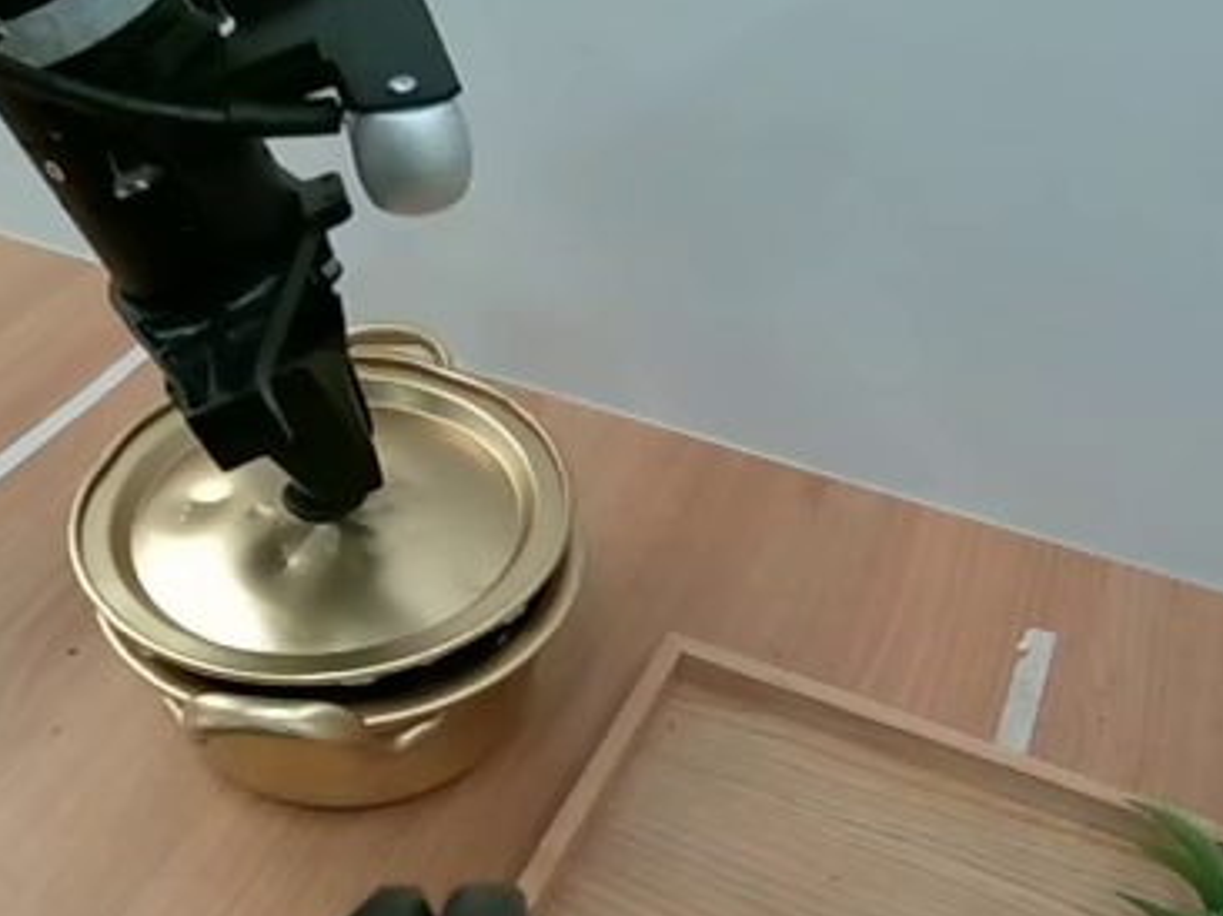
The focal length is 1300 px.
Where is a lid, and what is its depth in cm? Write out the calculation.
Location: (242, 593)
Opposite edges: (91, 596), (559, 459)
Size in pixels = √((559 − 91)² + (596 − 459)²) = 488 px
Physical size ≈ 16.6 cm
Distance = focal length × physical size ÷ size in pixels = 1300 × 16.6 ÷ 488 = 44.2 cm
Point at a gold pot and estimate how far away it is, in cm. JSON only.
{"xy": [385, 747], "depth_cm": 40.0}
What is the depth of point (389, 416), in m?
0.495
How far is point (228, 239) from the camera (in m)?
0.345
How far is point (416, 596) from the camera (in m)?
0.419
